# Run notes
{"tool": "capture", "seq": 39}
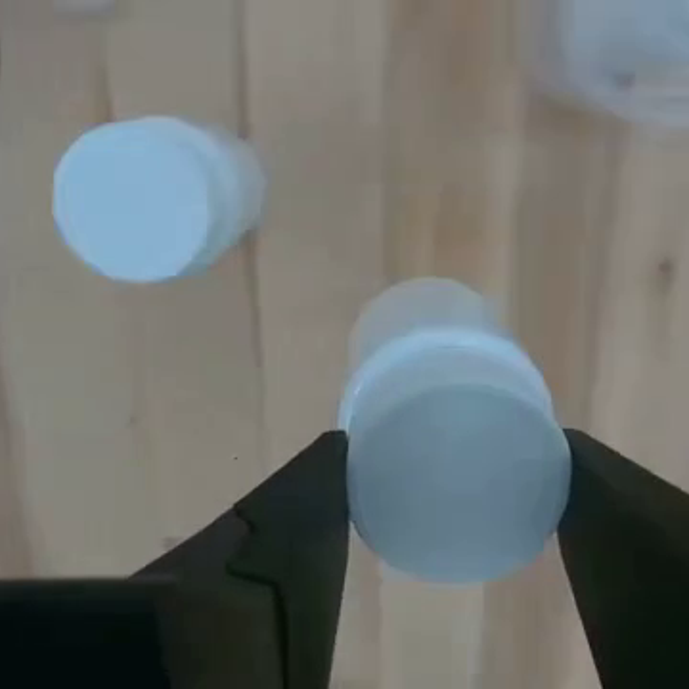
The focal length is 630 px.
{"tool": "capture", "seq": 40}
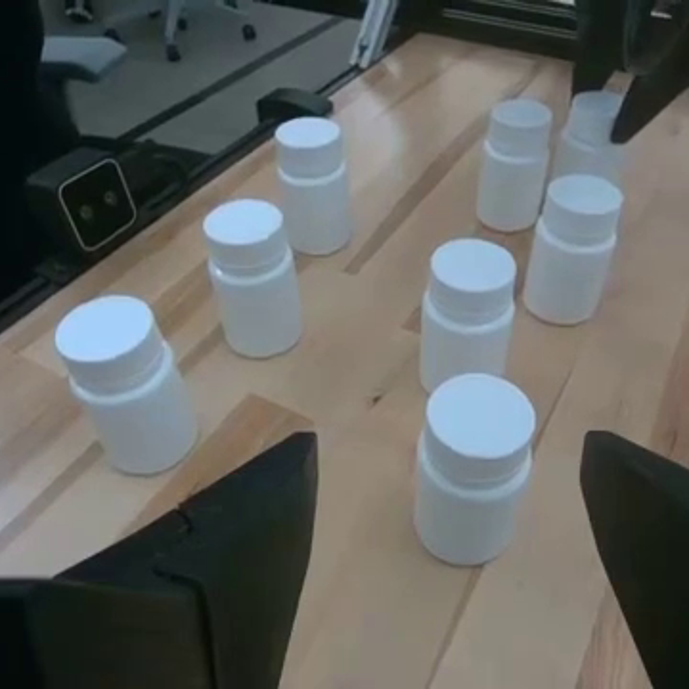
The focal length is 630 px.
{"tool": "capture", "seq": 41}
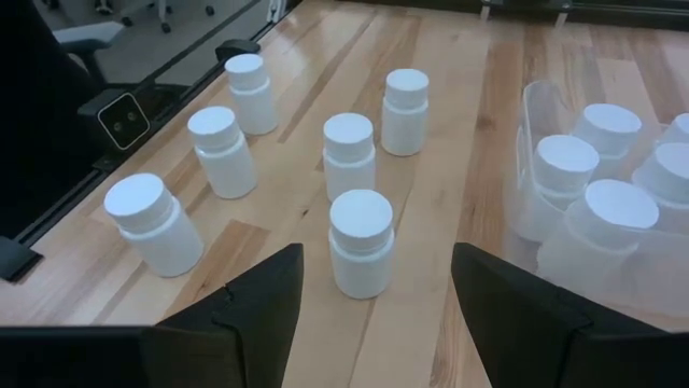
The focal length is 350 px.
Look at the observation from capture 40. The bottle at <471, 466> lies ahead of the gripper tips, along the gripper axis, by 2.9 inches.
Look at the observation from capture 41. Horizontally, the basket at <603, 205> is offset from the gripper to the right.
